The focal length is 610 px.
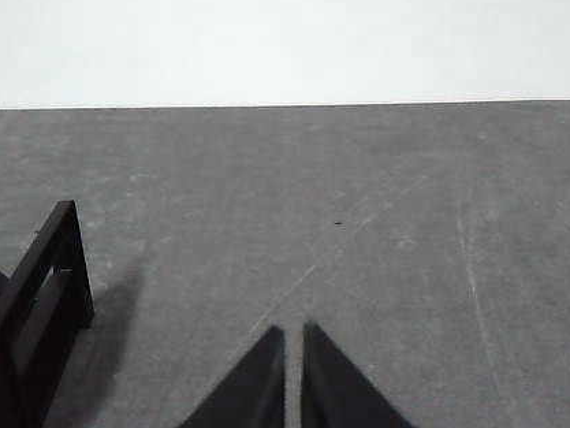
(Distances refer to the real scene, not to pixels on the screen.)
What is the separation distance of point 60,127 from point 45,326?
41.5 cm

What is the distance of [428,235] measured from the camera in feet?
1.508

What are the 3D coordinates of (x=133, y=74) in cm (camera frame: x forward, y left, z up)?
(70.8, 17.4, 16.1)

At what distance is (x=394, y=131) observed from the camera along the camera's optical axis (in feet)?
2.166

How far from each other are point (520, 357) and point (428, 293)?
0.071 meters

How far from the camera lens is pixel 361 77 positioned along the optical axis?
720 millimetres

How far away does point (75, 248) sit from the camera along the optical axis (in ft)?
1.128

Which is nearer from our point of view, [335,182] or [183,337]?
[183,337]

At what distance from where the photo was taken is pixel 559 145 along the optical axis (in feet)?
2.050

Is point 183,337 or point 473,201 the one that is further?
point 473,201

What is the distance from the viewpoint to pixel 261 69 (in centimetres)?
71.1

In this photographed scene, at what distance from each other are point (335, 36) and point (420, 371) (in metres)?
0.464

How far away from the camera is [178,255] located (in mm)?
436

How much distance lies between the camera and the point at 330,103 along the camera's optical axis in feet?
2.402

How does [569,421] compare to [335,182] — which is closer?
[569,421]

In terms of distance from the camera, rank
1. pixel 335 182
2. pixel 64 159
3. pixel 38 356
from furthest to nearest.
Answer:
pixel 64 159
pixel 335 182
pixel 38 356

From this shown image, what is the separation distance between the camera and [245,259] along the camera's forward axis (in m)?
0.432

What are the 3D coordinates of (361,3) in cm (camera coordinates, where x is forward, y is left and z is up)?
(68.2, -8.5, 23.5)

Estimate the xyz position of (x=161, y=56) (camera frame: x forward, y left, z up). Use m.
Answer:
(0.700, 0.140, 0.179)

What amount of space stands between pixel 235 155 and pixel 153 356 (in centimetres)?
29.1

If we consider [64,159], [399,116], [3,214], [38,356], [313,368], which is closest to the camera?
[313,368]

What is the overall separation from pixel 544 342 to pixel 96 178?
0.388 m

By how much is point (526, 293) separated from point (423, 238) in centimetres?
8.7
